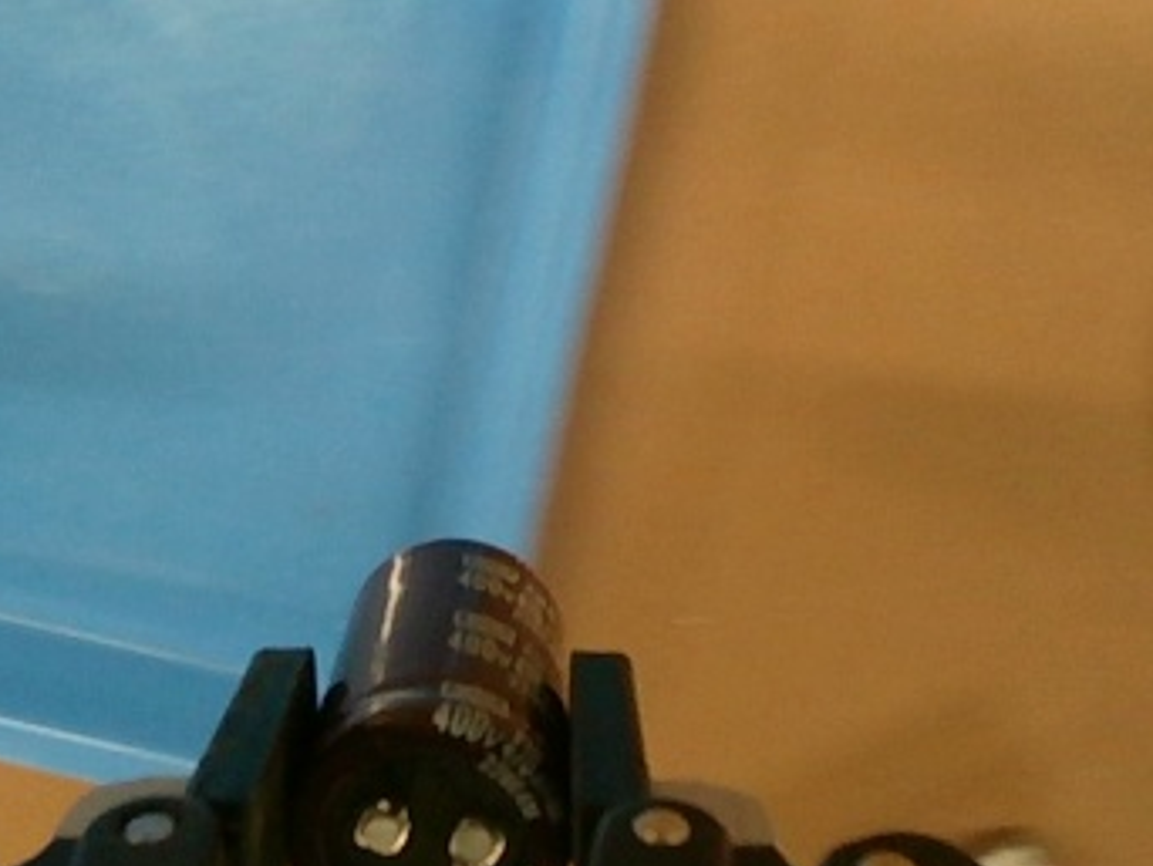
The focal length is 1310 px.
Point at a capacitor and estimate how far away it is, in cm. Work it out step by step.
Position in the image: (433, 739)
Opposite edges: (318, 743), (568, 743)
Size in the image = 568 − 318 = 250 px
Real size ≈ 2.7 cm
Distance from the camera = focal length × real size / size in the image = 1310 × 2.7 / 250 = 14.1 cm
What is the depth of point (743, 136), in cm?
32.4
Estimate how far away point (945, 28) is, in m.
0.31
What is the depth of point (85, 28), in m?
0.33
